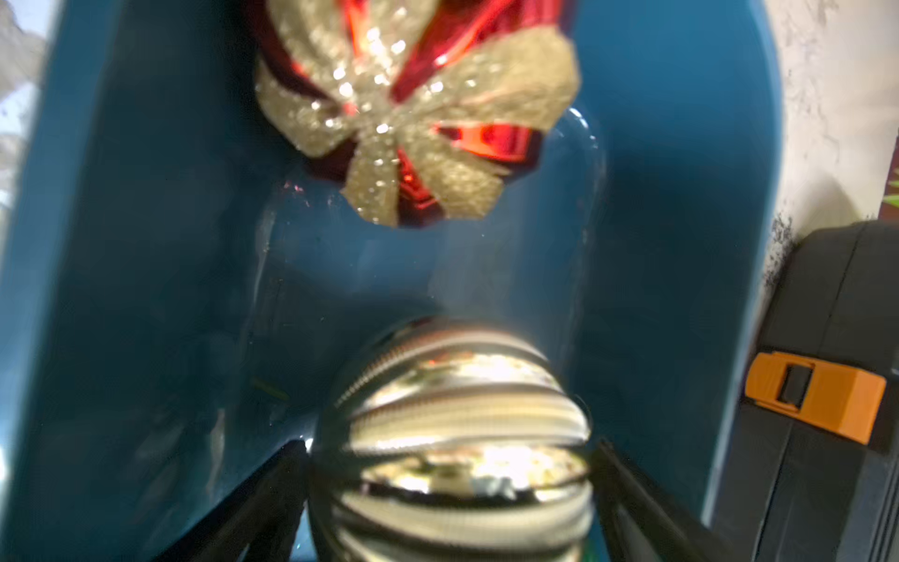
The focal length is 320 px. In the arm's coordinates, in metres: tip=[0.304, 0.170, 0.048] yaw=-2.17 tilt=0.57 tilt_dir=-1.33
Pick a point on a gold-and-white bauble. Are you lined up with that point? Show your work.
Gold-and-white bauble: pixel (456, 388)
Going straight down, the gripper lands at: (415, 410)
Gap right in the image: about -0.009 m, after correcting for the viewing angle (in raw pixels, the point is right of the landing spot)
Gap up in the image: about 0.030 m
Image right, in the arm's axes = (cos(yaw), sin(yaw)) = (cos(-2.17), sin(-2.17)) = (-0.564, -0.826)
Image up, in the arm's axes = (-sin(yaw), cos(yaw)) = (0.826, -0.564)
Move = gap right * image right + gap up * image up = -0.009 * (-0.564, -0.826) + 0.030 * (0.826, -0.564) = (0.030, -0.009) m
Goal = tip + move = (0.304, 0.170) + (0.030, -0.009) = (0.334, 0.161) m
Distance to move = sqrt(0.030^2 + (-0.009)^2) = 0.031 m
Lined up (within 0.02 m)? 0.031 >= 0.02, so no
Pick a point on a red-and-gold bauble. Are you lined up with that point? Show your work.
Red-and-gold bauble: pixel (412, 97)
Going straight down, the gripper lands at: (415, 410)
Gap right in the image: about -0.021 m
Gap up in the image: about 0.081 m
Image right, in the arm's axes = (cos(yaw), sin(yaw)) = (cos(-2.17), sin(-2.17)) = (-0.564, -0.826)
Image up, in the arm's axes = (-sin(yaw), cos(yaw)) = (0.826, -0.564)
Move = gap right * image right + gap up * image up = -0.021 * (-0.564, -0.826) + 0.081 * (0.826, -0.564) = (0.079, -0.028) m
Goal = tip + move = (0.304, 0.170) + (0.079, -0.028) = (0.383, 0.142) m
Distance to move = sqrt(0.079^2 + (-0.028)^2) = 0.084 m
Lined up (within 0.02 m)? 0.084 >= 0.02, so no
